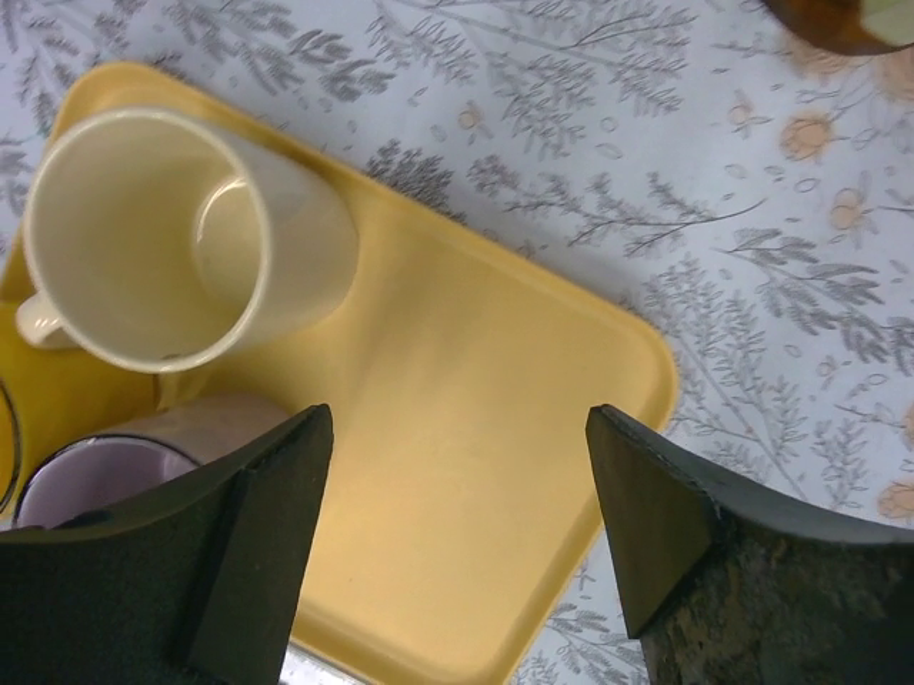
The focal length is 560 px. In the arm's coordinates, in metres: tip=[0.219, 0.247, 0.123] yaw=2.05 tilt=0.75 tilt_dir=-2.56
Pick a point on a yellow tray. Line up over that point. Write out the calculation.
Yellow tray: pixel (461, 364)
Where the gripper would land: (485, 358)
Error right in the image ≈ -0.012 m
Error up in the image ≈ -0.003 m
Image right, in the arm's axes = (cos(yaw), sin(yaw)) = (cos(2.05), sin(2.05)) = (-0.461, 0.887)
Image up, in the arm's axes = (-sin(yaw), cos(yaw)) = (-0.887, -0.461)
Move = error right * image right + error up * image up = -0.012 * (-0.461, 0.887) + (-0.003) * (-0.887, -0.461) = (0.008, -0.009) m
Target = tip + move = (0.219, 0.247) + (0.008, -0.009) = (0.227, 0.238) m
Distance to move = sqrt(0.008^2 + (-0.009)^2) = 0.012 m
Already lined up (within 0.02 m)? 0.012 < 0.02, so yes
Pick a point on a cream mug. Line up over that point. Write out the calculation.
Cream mug: pixel (182, 243)
Where the gripper would land: (485, 358)
Error right in the image ≈ -0.135 m
Error up in the image ≈ 0.053 m
Image right, in the arm's axes = (cos(yaw), sin(yaw)) = (cos(2.05), sin(2.05)) = (-0.461, 0.887)
Image up, in the arm's axes = (-sin(yaw), cos(yaw)) = (-0.887, -0.461)
Move = error right * image right + error up * image up = -0.135 * (-0.461, 0.887) + 0.053 * (-0.887, -0.461) = (0.015, -0.144) m
Target = tip + move = (0.219, 0.247) + (0.015, -0.144) = (0.234, 0.103) m
Distance to move = sqrt(0.015^2 + (-0.144)^2) = 0.145 m
Already lined up (within 0.02 m)? 0.145 >= 0.02, so no
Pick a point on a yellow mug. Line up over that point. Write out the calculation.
Yellow mug: pixel (62, 396)
Where the gripper would land: (485, 358)
Error right in the image ≈ -0.159 m
Error up in the image ≈ -0.007 m
Image right, in the arm's axes = (cos(yaw), sin(yaw)) = (cos(2.05), sin(2.05)) = (-0.461, 0.887)
Image up, in the arm's axes = (-sin(yaw), cos(yaw)) = (-0.887, -0.461)
Move = error right * image right + error up * image up = -0.159 * (-0.461, 0.887) + (-0.007) * (-0.887, -0.461) = (0.080, -0.138) m
Target = tip + move = (0.219, 0.247) + (0.080, -0.138) = (0.299, 0.109) m
Distance to move = sqrt(0.080^2 + (-0.138)^2) = 0.160 m
Already lined up (within 0.02 m)? 0.160 >= 0.02, so no
